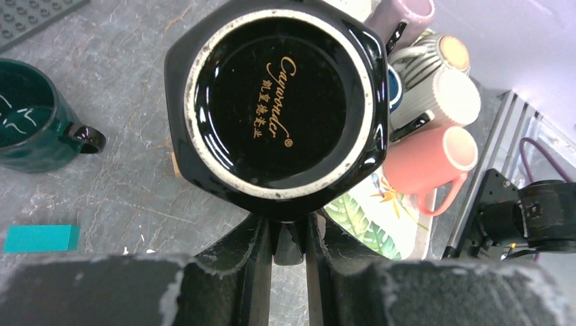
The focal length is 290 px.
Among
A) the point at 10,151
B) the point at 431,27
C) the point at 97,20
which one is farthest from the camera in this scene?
the point at 431,27

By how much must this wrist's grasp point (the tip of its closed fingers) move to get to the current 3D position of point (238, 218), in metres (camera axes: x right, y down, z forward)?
(-0.065, 0.049, 0.214)

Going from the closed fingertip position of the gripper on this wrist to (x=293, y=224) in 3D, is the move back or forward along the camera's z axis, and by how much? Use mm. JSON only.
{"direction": "back", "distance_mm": 48}

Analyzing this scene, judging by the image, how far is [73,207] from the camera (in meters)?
0.313

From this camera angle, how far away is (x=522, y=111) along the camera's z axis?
59.4cm

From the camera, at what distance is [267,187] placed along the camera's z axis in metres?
0.075

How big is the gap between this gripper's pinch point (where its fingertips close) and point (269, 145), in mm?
73

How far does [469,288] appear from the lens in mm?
32

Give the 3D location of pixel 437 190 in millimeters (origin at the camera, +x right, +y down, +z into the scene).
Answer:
(232, 42, 467)

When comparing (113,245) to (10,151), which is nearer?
(10,151)

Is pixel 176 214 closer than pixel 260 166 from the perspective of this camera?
No

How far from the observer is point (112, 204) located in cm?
32.5

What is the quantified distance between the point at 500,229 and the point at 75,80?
606 mm

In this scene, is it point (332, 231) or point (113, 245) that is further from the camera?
point (113, 245)

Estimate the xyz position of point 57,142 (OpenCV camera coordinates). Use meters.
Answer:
(-0.223, -0.021, 0.276)

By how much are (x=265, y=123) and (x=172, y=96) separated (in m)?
0.024

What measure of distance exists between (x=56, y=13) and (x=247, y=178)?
1.456 feet

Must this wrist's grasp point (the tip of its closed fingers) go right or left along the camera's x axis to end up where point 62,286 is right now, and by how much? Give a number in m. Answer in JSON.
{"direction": "left", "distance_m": 0.024}

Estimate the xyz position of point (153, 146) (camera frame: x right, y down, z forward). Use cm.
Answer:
(-17.0, -2.1, 35.7)

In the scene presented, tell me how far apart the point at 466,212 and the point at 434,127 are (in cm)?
17.3

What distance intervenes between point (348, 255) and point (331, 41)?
53 millimetres

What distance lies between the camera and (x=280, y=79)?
76 millimetres

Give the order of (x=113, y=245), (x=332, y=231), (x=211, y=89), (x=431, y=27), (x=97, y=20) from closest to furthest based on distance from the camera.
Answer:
(x=211, y=89) < (x=332, y=231) < (x=113, y=245) < (x=97, y=20) < (x=431, y=27)

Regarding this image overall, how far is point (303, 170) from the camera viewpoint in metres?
0.079

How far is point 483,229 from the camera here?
452 mm

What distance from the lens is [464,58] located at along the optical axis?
454 mm

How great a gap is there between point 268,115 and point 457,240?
1.557 feet
